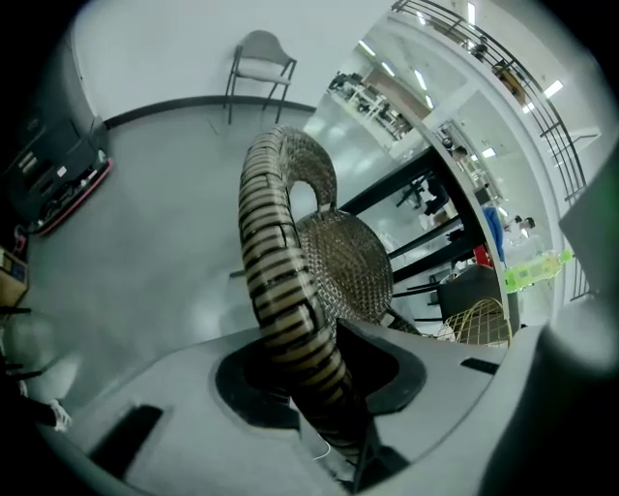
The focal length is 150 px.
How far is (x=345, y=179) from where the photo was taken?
4.372ft

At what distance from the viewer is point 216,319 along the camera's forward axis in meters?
0.516

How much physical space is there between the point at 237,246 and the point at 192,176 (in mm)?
508

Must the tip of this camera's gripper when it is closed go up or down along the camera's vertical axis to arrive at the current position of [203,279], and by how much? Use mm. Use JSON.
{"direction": "down", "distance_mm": 85}

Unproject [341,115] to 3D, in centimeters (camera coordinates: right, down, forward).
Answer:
(55.2, -259.7, 227.8)

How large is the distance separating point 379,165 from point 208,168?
222.0 cm

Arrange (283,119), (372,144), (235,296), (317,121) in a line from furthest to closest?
(372,144) → (317,121) → (283,119) → (235,296)

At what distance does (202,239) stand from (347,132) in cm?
253.8

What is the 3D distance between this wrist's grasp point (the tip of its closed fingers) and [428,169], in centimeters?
51.6

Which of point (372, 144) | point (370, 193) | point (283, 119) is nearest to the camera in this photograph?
point (370, 193)

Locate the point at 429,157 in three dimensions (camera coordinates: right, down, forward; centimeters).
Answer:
(34.7, -27.0, 32.8)

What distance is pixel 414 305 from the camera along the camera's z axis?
3.890 ft

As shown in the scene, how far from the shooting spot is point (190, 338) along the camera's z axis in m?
0.429

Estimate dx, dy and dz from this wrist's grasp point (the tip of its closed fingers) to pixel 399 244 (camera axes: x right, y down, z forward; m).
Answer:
(0.875, -0.086, 1.267)

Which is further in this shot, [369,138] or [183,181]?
[369,138]

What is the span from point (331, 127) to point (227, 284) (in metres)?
2.313

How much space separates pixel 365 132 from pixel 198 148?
310.7cm

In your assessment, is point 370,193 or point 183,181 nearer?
point 370,193

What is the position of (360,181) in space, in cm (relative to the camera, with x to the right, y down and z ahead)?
(49.8, -70.9, 145.5)

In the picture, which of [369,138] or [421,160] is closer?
[421,160]

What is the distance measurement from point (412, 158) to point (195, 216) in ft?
3.093

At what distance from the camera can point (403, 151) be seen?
91.08 inches

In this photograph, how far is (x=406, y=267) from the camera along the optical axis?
0.540 metres

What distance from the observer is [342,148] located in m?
1.604

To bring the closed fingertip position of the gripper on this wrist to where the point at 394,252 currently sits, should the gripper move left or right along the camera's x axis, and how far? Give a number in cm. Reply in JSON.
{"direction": "right", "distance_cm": 55.6}

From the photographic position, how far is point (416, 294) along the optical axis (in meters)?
1.254

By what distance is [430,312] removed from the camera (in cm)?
129.4
